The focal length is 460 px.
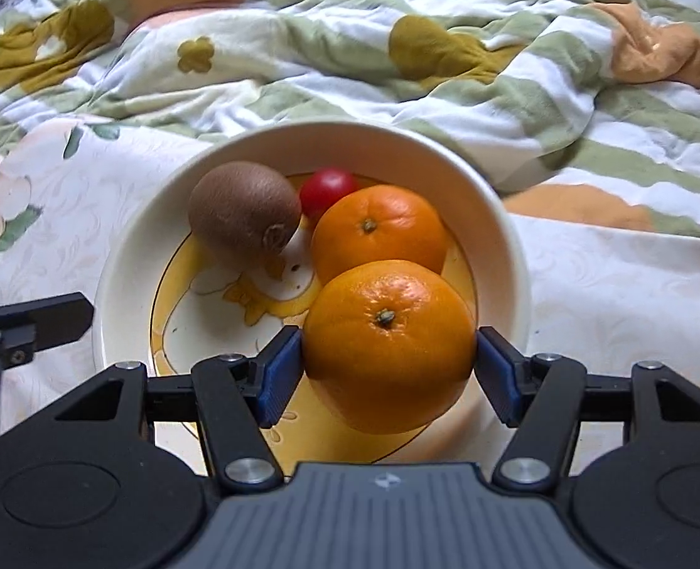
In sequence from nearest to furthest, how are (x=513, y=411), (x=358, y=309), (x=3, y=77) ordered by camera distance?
(x=513, y=411) → (x=358, y=309) → (x=3, y=77)

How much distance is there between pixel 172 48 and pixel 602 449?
0.73 m

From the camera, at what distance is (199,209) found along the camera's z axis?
0.721 feet

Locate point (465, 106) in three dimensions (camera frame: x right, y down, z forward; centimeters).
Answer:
(12.0, -18.5, 45.4)

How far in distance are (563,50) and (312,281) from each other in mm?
482

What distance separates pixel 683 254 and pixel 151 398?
0.27 metres

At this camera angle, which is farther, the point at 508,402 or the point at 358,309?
the point at 358,309

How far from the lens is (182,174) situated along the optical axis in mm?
236

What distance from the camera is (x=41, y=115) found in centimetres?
66.4

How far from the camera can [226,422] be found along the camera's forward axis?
0.08 meters

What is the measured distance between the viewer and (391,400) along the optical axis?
0.393 feet

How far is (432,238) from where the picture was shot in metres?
0.19

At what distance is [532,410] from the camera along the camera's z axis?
0.252 ft

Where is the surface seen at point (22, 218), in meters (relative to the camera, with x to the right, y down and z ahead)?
(-0.249, -0.040, 0.288)

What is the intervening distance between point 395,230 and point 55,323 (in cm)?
13.2

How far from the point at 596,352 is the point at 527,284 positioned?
5.6 cm

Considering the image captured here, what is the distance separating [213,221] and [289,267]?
0.147ft

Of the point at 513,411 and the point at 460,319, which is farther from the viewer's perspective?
the point at 460,319

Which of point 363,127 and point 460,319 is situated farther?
point 363,127

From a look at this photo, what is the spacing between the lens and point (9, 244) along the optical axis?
10.92 inches

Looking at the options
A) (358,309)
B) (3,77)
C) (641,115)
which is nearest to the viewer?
(358,309)

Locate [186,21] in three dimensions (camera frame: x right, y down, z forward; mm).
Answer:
(-273, -414, 637)

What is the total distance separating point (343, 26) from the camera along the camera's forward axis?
1.908 feet
